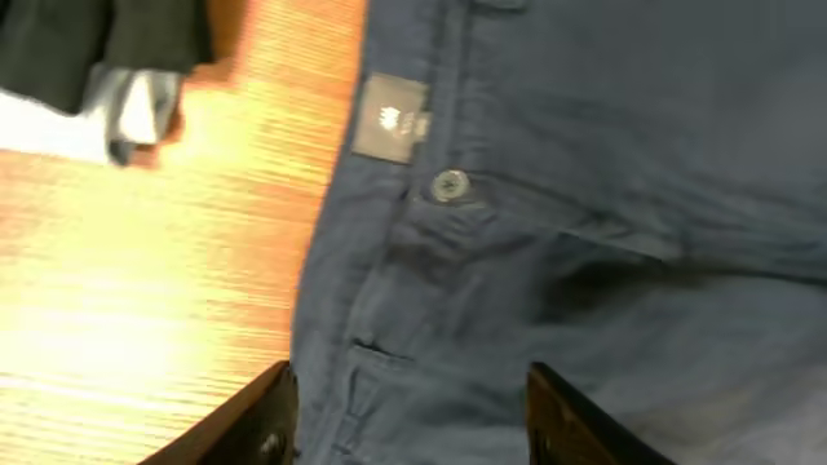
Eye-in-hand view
how far sideways is the black garment at column 138, row 34 from the tool tip
In m, please. Answer in JSON. Count right as positive.
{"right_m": -0.108}
Would the tool's pointing direction hit within 0.011 m of the button at column 452, row 185? Answer in JSON.
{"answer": false}
Looking at the image, how far left or right of the fingertips is the fabric at column 131, row 102? In m, please. Answer in JSON. Use signs: + is right.
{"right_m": -0.125}
What's the vertical misalignment between the gripper heading and the fabric at column 131, row 102, seen in the wrist cam? In m, please. Answer in JSON. Count up as positive.
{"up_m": 0.043}
